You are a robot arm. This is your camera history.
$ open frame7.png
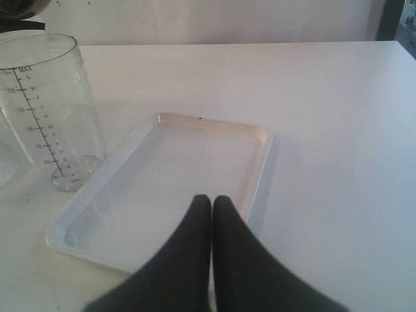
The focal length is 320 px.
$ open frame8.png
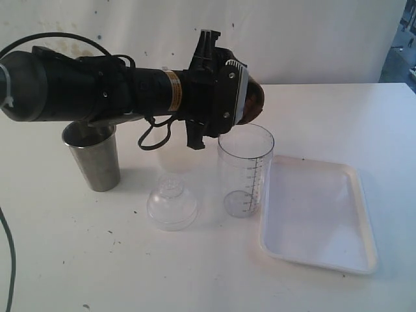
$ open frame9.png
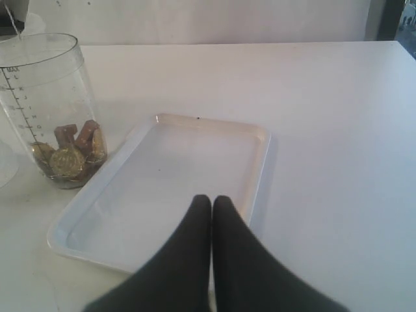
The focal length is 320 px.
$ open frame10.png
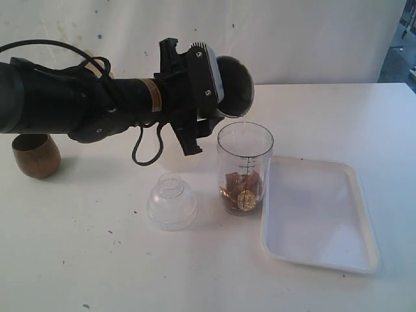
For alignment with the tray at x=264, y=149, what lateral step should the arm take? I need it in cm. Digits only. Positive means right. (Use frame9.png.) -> +6.6
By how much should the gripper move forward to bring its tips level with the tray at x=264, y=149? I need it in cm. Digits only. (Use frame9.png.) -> 23.8
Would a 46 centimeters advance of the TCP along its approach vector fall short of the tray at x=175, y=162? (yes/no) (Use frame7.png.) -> no
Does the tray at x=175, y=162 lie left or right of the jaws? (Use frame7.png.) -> left
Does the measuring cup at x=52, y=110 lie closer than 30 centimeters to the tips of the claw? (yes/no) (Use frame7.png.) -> yes
